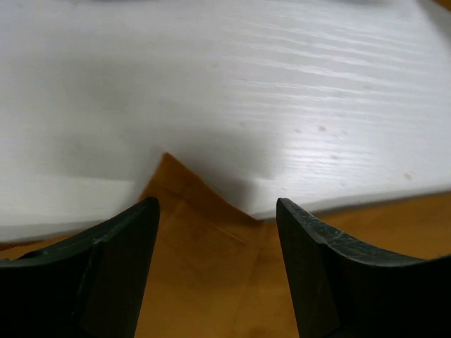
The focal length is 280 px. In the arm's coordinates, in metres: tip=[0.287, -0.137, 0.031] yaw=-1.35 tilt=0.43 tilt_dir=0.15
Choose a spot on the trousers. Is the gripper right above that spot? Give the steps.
Trousers: at (211, 260)
Spot straight below the gripper: (216, 186)
Offset right in the image ≈ -0.005 m
Offset up in the image ≈ -0.053 m
Image right, in the arm's axes = (cos(yaw), sin(yaw)) = (cos(-1.35), sin(-1.35)) = (0.219, -0.976)
Image up, in the arm's axes = (-sin(yaw), cos(yaw)) = (0.976, 0.219)
Move = offset right × image right + offset up × image up = -0.005 × (0.219, -0.976) + (-0.053) × (0.976, 0.219) = (-0.053, -0.007) m
New position = tip + move = (0.287, -0.137) + (-0.053, -0.007) = (0.234, -0.144) m
Length of the move = √((-0.053)² + (-0.007)²) = 0.053 m
Lined up (within 0.02 m)? 0.053 ≥ 0.02, so no
